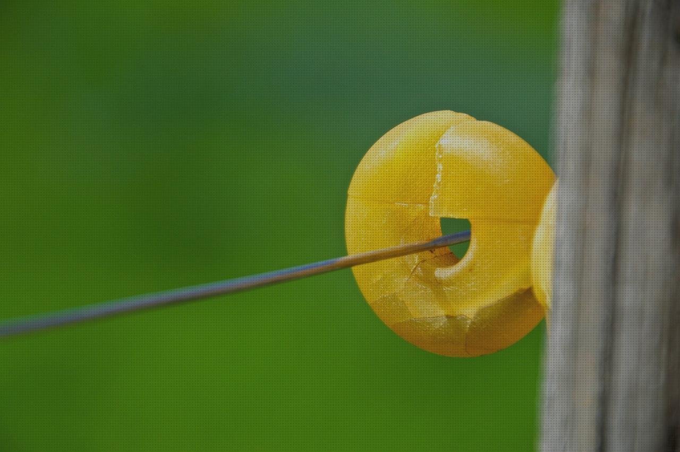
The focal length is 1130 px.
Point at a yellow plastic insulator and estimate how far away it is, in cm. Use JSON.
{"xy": [414, 213], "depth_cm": 19.5}
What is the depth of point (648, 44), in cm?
12.3
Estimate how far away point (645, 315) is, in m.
0.123
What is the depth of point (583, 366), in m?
0.126
